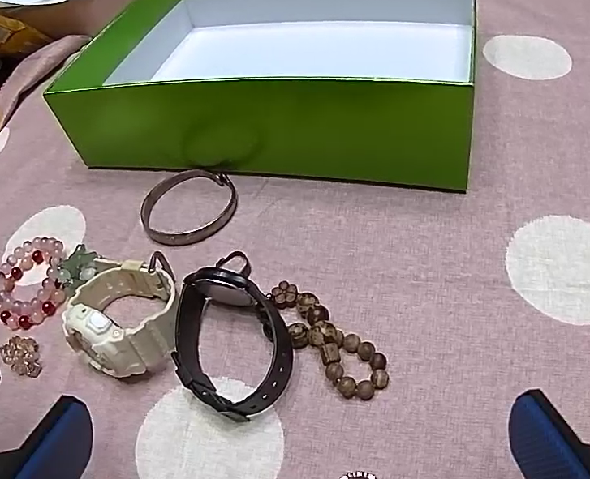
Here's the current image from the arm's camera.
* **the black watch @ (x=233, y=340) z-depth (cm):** 24
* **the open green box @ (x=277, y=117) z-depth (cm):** 27
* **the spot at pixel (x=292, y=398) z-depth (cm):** 22
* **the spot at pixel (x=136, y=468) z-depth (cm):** 21
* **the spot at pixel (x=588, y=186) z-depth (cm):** 26
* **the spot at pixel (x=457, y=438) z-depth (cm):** 19
